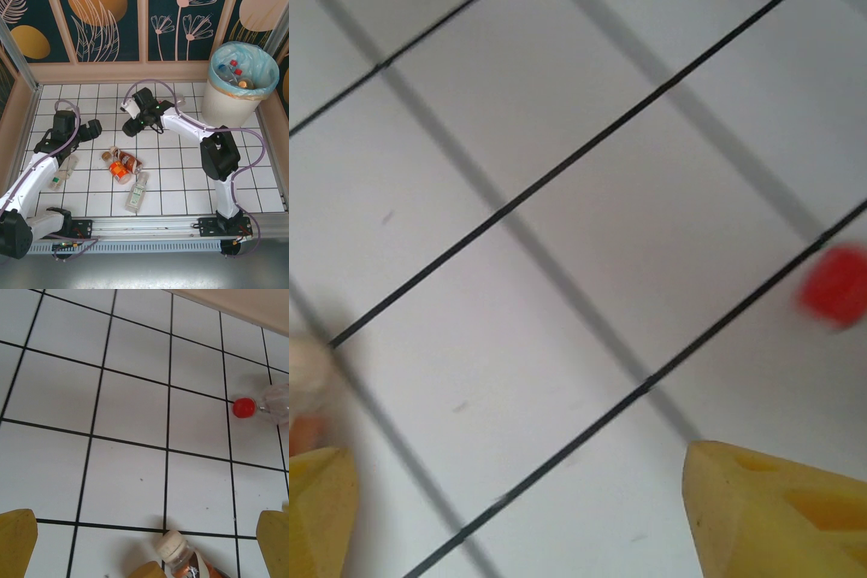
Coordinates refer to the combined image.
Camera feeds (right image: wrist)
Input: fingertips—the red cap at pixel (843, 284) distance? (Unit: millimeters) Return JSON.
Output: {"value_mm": 151}
